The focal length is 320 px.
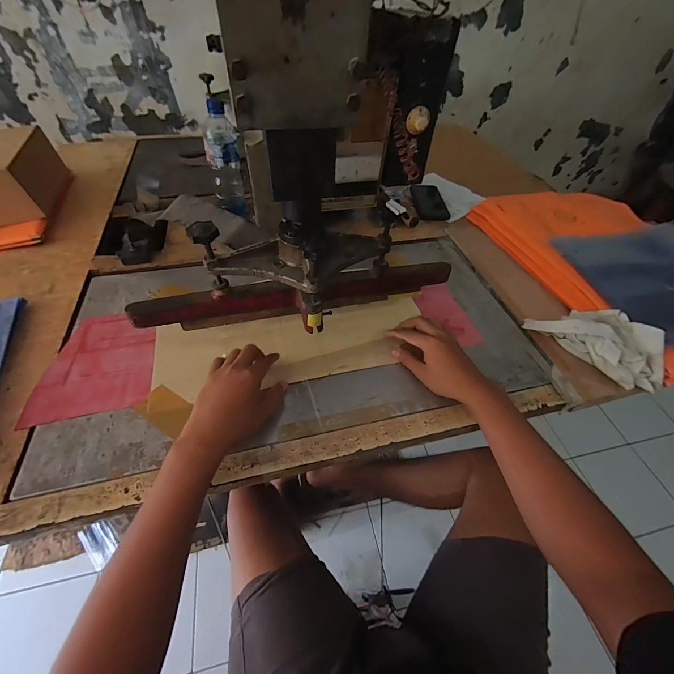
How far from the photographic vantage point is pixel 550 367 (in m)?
0.513

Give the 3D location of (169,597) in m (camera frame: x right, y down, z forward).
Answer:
(-0.166, 0.258, 0.312)

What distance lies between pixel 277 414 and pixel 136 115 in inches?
65.39

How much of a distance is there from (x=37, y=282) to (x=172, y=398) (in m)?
0.400

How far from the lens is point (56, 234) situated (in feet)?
2.265

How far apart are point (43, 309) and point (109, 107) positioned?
1344 millimetres

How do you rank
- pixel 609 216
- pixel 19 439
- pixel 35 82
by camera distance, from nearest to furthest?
pixel 19 439
pixel 609 216
pixel 35 82

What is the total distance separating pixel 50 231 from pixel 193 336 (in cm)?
48.7

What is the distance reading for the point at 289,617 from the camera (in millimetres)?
468

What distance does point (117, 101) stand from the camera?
135.8 cm

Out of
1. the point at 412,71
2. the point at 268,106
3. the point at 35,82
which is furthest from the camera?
the point at 35,82

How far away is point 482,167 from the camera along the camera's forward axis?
1066 mm

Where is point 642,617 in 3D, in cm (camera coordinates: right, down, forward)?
(28.2, 25.9, 29.1)

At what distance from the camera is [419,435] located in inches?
17.11

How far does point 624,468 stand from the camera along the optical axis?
4.758ft

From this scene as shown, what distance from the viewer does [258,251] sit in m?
0.411

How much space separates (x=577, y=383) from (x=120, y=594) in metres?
0.628

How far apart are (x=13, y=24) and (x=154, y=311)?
1.599 m

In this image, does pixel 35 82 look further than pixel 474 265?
Yes

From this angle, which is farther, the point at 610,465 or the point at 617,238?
the point at 610,465

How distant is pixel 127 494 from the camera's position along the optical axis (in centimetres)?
36.9

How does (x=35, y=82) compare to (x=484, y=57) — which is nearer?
(x=35, y=82)

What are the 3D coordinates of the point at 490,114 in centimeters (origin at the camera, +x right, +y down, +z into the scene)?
(84.4, -122.1, 173.1)
